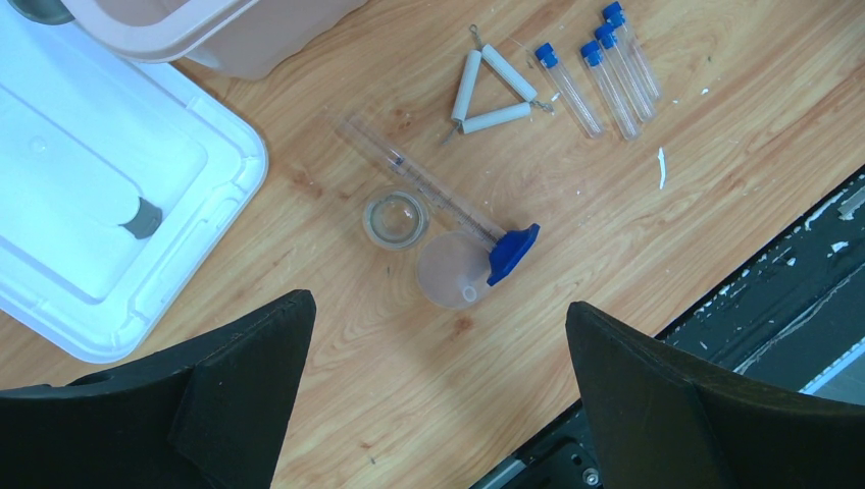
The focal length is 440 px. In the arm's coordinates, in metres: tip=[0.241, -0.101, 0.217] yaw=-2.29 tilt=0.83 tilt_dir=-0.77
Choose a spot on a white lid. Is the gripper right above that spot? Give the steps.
White lid: at (118, 137)
Going straight down, the gripper lands at: (428, 259)
Gap right in the image ≈ -0.236 m
Gap up in the image ≈ 0.090 m
Image right, in the arm's axes = (cos(yaw), sin(yaw)) = (cos(-2.29), sin(-2.29)) = (-0.659, -0.752)
Image up, in the arm's axes = (-sin(yaw), cos(yaw)) = (0.752, -0.659)
Move = gap right · image right + gap up · image up = -0.236 · (-0.659, -0.752) + 0.090 · (0.752, -0.659) = (0.223, 0.118) m
Goal = tip + move = (0.241, -0.101) + (0.223, 0.118) = (0.464, 0.017) m
Length of the move = √(0.223² + 0.118²) = 0.252 m
Lined up (within 0.02 m)? 0.252 ≥ 0.02, so no
